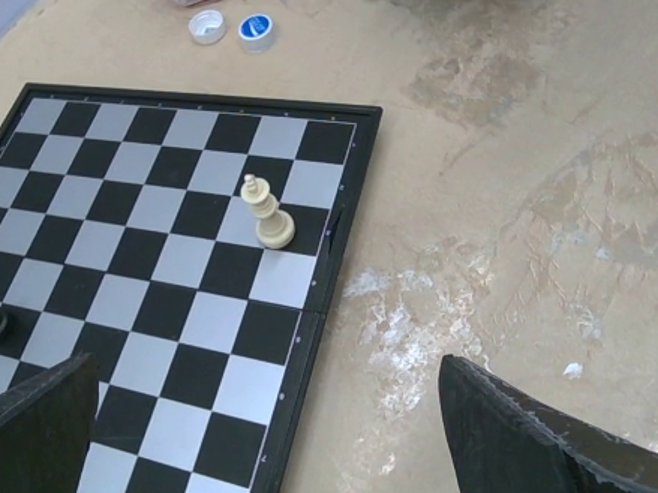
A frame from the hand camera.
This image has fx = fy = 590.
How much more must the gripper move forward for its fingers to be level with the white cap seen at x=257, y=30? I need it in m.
0.387 m from the fingertips.
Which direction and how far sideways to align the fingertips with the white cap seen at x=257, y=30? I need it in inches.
From here, 0.9 in to the left.
